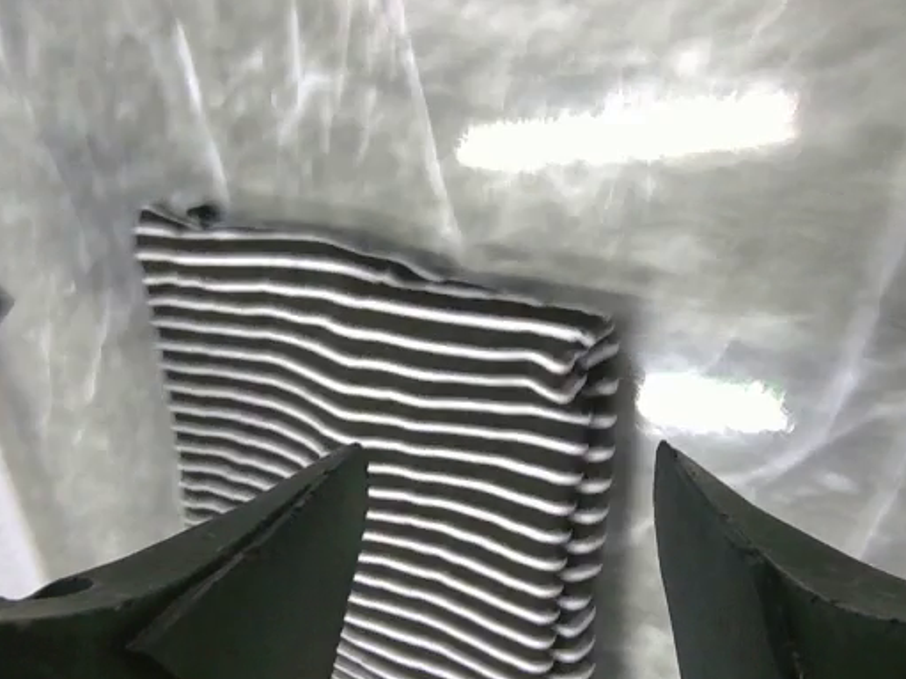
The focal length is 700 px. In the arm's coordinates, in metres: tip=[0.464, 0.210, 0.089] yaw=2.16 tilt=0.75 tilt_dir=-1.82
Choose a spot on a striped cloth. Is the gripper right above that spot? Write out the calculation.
Striped cloth: pixel (307, 344)
Spot straight below the gripper: (645, 369)
Error right in the image ≈ -0.120 m
Error up in the image ≈ -0.005 m (measured in the arm's xy plane; from this camera angle, the point appears above the landing spot)
Image right, in the arm's axes = (cos(yaw), sin(yaw)) = (cos(2.16), sin(2.16)) = (-0.556, 0.831)
Image up, in the arm's axes = (-sin(yaw), cos(yaw)) = (-0.831, -0.556)
Move = error right × image right + error up × image up = -0.120 × (-0.556, 0.831) + (-0.005) × (-0.831, -0.556) = (0.071, -0.097) m
New position = tip + move = (0.464, 0.210) + (0.071, -0.097) = (0.535, 0.113) m
Length of the move = √(0.071² + (-0.097)²) = 0.120 m
Lined up (within 0.02 m)? 0.120 ≥ 0.02, so no
